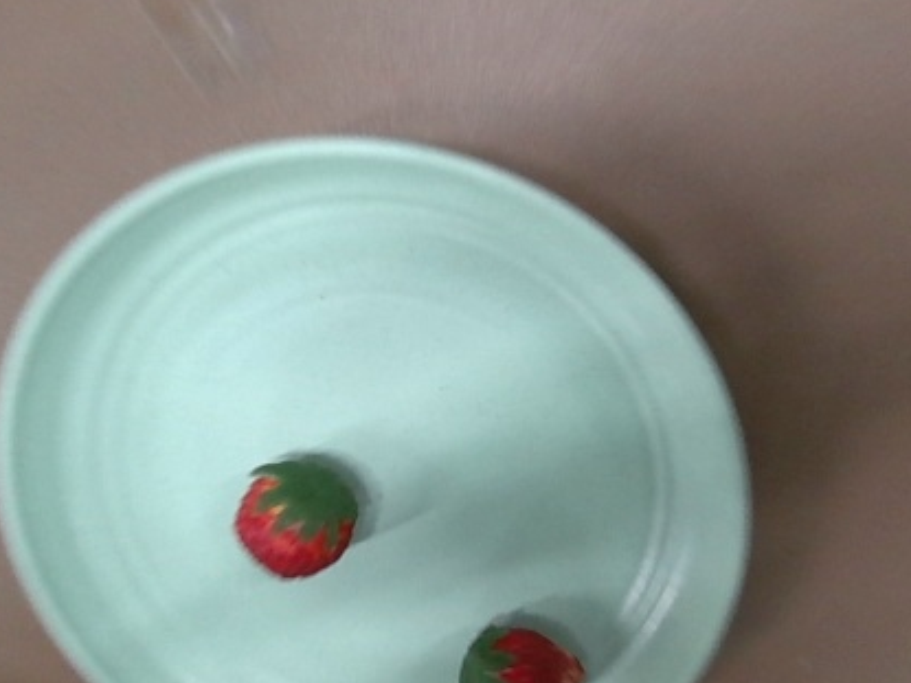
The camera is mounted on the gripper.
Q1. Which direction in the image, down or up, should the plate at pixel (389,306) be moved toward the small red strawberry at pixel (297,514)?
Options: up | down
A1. down

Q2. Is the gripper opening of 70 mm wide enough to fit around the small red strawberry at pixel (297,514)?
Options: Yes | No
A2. Yes

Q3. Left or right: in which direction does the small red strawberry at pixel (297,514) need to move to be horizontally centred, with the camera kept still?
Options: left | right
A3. right

